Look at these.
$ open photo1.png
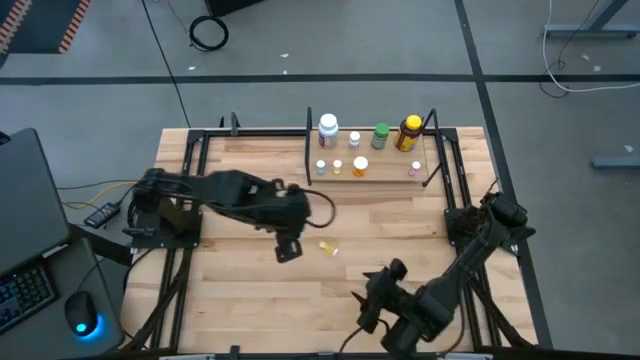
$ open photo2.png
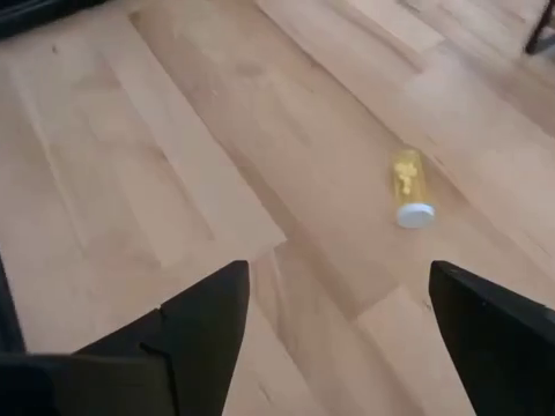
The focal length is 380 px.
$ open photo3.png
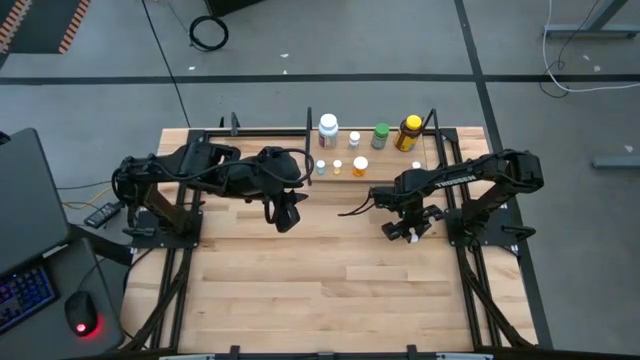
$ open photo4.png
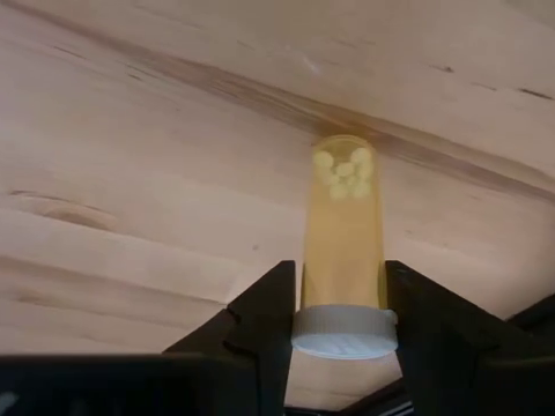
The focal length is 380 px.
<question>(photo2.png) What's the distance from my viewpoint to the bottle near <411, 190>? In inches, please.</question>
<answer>12.0 in</answer>
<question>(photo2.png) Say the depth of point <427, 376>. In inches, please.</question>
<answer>9.2 in</answer>
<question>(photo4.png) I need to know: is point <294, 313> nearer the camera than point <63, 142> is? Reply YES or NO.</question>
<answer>YES</answer>
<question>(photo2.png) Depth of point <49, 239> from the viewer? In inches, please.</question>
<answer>12.5 in</answer>
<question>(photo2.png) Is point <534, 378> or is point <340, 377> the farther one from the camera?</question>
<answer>Point <340, 377></answer>
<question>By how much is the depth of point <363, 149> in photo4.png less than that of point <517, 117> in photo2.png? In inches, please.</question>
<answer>8.5 in</answer>
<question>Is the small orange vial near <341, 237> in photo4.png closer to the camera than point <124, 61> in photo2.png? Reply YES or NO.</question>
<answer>YES</answer>
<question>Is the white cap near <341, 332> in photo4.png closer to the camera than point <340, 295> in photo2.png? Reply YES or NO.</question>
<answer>YES</answer>
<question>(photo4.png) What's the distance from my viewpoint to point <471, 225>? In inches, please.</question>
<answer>6.1 in</answer>
